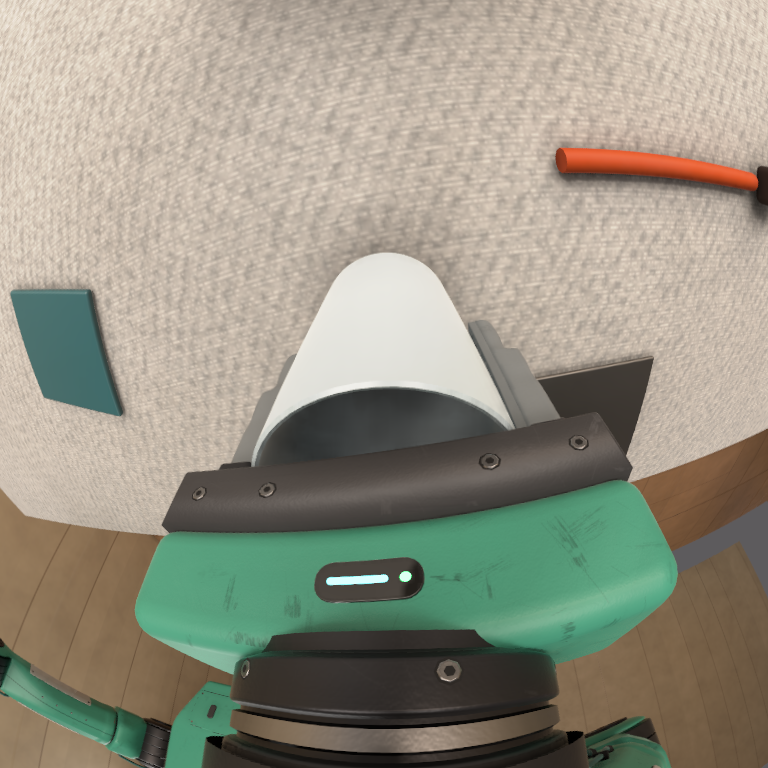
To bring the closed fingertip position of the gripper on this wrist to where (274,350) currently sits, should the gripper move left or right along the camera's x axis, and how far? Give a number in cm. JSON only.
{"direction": "left", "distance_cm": 8.1}

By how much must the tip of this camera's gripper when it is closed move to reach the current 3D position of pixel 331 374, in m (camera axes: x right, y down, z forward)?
(-0.014, 0.012, -0.087)

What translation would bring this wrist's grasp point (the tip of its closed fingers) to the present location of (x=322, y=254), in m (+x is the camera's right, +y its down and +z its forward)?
(-0.041, -0.066, 0.040)

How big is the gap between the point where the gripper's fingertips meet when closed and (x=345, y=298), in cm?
4.6

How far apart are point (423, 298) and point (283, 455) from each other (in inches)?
2.84

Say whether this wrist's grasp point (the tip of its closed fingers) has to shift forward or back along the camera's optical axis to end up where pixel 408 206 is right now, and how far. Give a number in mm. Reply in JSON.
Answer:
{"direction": "forward", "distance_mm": 24}

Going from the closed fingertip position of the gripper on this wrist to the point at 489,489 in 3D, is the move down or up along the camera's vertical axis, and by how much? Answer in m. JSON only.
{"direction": "down", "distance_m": 0.034}

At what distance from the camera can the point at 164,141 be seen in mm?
155

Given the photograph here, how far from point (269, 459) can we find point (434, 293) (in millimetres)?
87

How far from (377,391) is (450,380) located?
0.117m

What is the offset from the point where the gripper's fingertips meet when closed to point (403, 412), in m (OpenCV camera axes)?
(0.007, 0.028, 0.011)

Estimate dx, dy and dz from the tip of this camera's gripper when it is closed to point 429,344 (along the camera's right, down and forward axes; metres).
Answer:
(0.009, 0.004, -0.076)

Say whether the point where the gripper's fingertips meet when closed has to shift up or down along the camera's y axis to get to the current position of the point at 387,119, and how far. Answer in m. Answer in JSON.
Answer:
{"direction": "up", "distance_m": 0.134}

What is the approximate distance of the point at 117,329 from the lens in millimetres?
230

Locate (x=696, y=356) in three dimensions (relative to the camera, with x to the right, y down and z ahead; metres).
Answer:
(0.296, -0.026, 0.239)

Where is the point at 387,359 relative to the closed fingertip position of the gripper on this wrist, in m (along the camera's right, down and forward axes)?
(-0.002, 0.008, -0.086)

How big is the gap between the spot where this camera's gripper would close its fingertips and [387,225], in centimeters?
8.6

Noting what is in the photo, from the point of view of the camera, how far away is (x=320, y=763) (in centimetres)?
2.4

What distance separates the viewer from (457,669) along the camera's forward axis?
0.034 meters

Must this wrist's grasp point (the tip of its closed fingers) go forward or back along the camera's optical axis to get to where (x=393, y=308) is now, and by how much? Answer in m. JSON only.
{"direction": "back", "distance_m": 0.058}
